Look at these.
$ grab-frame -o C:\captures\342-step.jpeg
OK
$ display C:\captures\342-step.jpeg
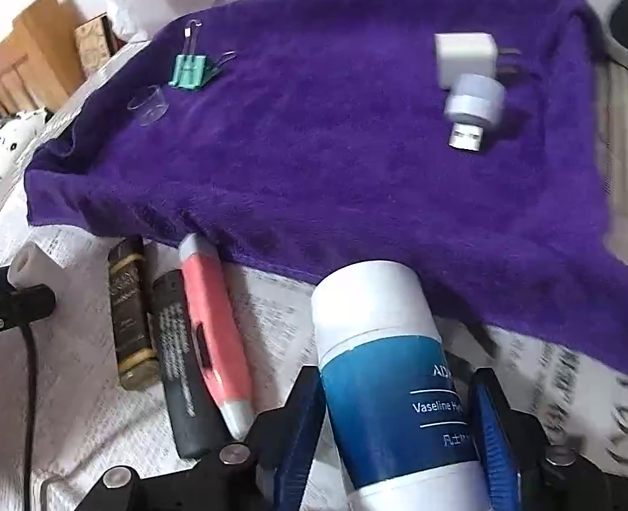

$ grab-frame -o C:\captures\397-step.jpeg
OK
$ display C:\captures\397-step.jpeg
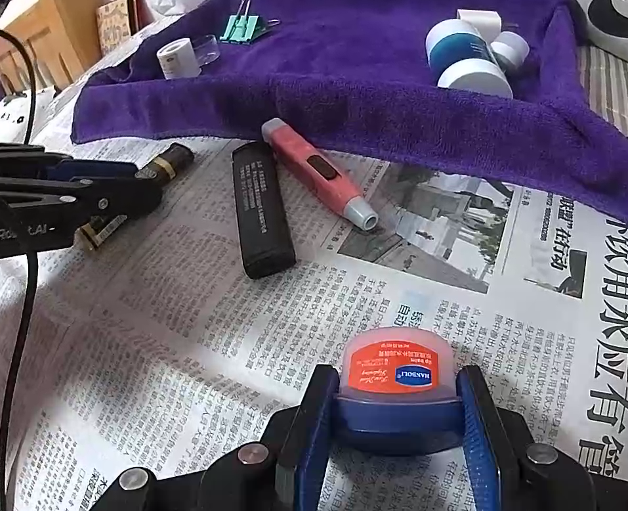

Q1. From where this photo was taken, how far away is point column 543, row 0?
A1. 22.8cm

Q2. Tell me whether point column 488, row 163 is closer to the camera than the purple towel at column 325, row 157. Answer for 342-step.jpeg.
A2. Yes

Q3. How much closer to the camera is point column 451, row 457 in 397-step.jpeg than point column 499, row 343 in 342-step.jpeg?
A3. 2.0cm

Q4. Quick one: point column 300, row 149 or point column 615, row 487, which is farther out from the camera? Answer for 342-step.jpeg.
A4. Point column 300, row 149

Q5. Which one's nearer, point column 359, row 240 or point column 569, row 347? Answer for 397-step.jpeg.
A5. Point column 569, row 347

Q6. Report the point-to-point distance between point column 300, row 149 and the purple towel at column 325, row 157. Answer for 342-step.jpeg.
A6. 1.7cm

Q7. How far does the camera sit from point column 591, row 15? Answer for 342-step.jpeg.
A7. 16.3cm

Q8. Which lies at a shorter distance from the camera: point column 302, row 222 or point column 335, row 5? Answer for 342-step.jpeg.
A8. Point column 302, row 222

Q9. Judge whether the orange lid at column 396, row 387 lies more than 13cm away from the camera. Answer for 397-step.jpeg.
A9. No

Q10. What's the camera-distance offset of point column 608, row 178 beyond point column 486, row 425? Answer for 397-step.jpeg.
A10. 5.4cm

